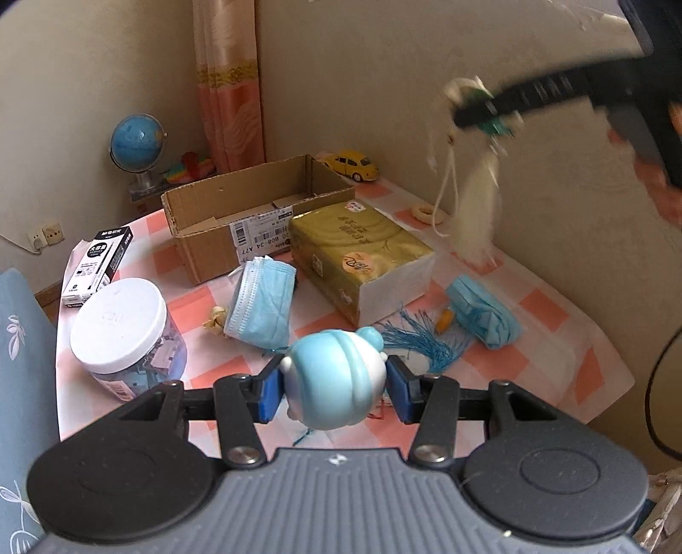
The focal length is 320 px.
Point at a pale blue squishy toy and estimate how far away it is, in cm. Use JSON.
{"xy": [332, 370], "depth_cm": 11.6}
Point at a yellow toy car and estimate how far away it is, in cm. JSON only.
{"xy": [351, 164], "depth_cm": 54.1}
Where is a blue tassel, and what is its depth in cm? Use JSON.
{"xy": [422, 341], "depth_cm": 29.3}
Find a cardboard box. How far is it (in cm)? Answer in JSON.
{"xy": [204, 214], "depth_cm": 42.5}
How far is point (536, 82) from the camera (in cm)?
11.3
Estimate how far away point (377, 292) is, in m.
0.282
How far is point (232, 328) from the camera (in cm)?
25.3
